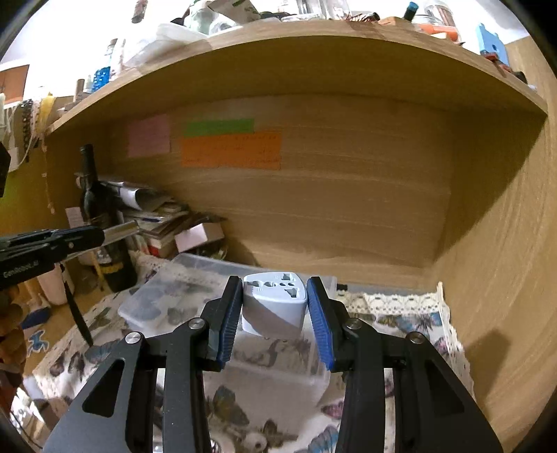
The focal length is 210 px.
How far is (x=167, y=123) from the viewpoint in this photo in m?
0.37

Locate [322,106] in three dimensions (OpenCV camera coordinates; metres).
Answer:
(0.078, -0.199, 0.295)

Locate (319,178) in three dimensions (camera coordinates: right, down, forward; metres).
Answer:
(0.078, -0.088, 0.349)

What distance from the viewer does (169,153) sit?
0.40 meters

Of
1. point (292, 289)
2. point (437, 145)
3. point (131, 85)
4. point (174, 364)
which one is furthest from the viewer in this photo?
point (437, 145)

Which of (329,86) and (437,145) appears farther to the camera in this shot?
(437,145)

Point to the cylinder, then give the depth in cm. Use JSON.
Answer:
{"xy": [122, 230], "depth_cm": 17.7}

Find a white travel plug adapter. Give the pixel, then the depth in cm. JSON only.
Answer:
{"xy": [273, 305], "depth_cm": 9.9}

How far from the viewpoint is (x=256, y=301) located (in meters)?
0.10

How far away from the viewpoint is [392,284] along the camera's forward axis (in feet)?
1.25

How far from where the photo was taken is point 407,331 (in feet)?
0.86

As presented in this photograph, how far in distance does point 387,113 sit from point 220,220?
1.216ft

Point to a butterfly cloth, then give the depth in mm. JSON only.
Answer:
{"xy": [411, 324], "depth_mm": 268}

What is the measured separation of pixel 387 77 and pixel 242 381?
378mm

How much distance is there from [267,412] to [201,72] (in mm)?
365

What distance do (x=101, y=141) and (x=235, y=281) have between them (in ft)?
1.91

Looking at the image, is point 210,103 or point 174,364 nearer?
point 174,364

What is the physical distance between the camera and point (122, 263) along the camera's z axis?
0.34 meters

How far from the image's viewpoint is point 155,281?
11.09 inches

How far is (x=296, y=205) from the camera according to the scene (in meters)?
0.38
